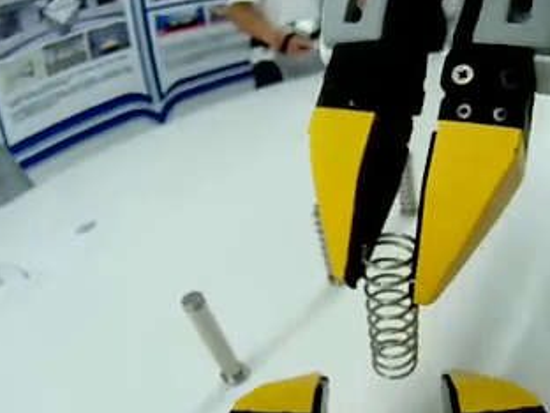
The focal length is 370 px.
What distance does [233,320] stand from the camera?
243 mm

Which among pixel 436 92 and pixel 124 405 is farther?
pixel 436 92

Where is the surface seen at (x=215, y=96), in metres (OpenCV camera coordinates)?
(-0.441, -0.757, 2.537)

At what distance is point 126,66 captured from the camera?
206.4 cm

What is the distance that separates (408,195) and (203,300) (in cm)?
19.5

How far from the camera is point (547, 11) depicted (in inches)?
2.51

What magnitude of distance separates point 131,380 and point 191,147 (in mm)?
572

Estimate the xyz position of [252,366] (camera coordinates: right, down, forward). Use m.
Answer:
(-0.017, 0.091, 0.202)

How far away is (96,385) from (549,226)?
1.152ft

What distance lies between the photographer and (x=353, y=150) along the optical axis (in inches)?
3.67

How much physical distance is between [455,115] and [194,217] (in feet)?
1.186

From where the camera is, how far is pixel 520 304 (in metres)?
0.178

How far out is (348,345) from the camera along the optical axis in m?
0.197

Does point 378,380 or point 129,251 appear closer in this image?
point 378,380

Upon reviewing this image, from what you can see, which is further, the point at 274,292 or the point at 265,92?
the point at 265,92

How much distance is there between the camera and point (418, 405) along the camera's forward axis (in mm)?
149

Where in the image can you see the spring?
(392, 309)

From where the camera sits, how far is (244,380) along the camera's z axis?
195mm
